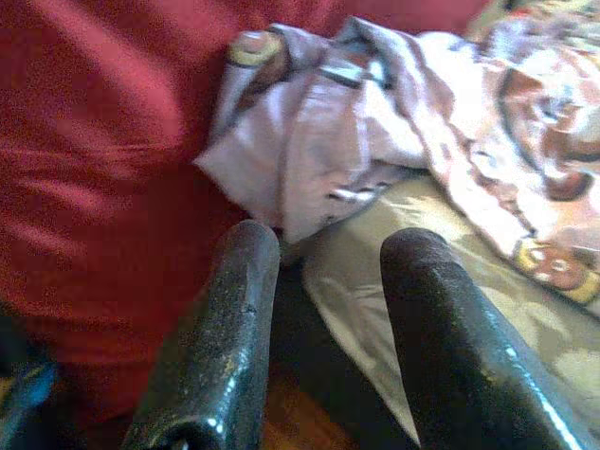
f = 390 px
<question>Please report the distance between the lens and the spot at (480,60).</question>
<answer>About 489 millimeters</answer>
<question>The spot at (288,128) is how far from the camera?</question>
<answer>About 393 millimeters</answer>
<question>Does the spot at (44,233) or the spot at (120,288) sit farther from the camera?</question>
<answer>The spot at (120,288)</answer>
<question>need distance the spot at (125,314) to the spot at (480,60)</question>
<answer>About 556 millimeters</answer>
